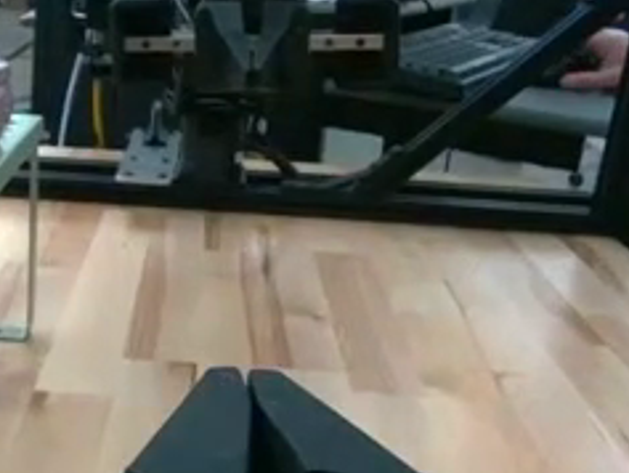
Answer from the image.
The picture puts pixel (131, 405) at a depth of 16.4 inches.
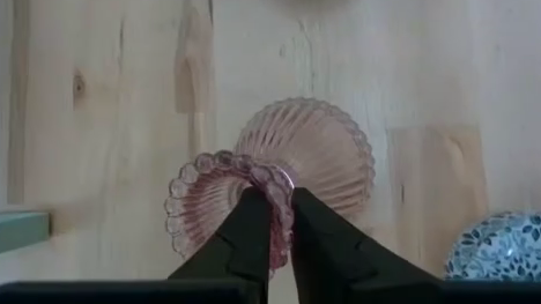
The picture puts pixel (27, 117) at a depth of 8.5 inches.
